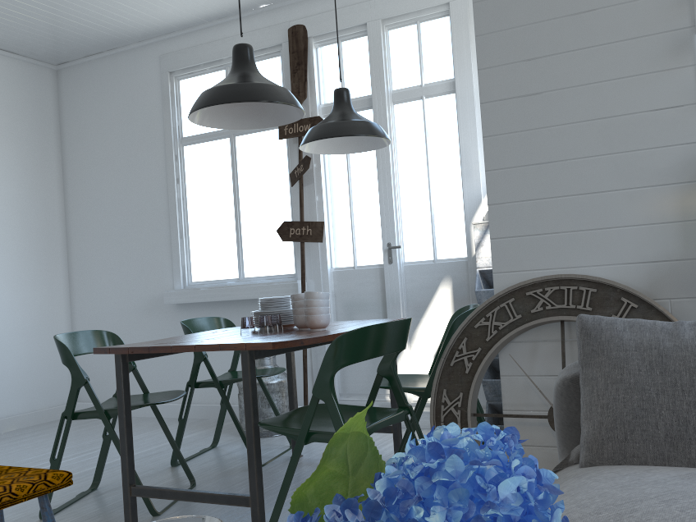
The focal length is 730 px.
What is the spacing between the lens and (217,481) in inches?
177

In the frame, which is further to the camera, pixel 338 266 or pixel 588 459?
pixel 338 266

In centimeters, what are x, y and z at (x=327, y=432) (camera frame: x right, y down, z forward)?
(-8, 69, 292)

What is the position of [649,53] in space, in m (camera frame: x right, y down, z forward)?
(1.18, -0.81, 2.85)

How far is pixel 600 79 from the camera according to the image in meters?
2.93

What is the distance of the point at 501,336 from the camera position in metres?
3.04

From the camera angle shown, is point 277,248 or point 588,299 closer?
point 588,299

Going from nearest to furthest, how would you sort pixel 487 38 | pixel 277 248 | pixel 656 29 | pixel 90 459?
pixel 656 29
pixel 487 38
pixel 90 459
pixel 277 248

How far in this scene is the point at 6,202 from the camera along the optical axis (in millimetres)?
7081

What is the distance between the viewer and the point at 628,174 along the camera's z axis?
2.89m

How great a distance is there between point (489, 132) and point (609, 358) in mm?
1205

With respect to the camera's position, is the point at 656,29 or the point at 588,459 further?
the point at 656,29

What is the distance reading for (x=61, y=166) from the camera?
7690 millimetres

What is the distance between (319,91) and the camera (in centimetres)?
632

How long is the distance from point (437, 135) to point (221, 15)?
237cm

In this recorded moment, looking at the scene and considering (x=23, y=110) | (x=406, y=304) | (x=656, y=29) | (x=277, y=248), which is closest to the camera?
(x=656, y=29)

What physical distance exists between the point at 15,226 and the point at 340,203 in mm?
3312

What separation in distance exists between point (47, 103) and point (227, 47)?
2240 millimetres

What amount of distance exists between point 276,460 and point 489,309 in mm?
2445

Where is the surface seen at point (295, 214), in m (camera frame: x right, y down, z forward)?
(-0.46, -0.40, 6.35)

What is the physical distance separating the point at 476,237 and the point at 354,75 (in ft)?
6.69

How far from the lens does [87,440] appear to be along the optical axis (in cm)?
615

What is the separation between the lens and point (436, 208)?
229 inches
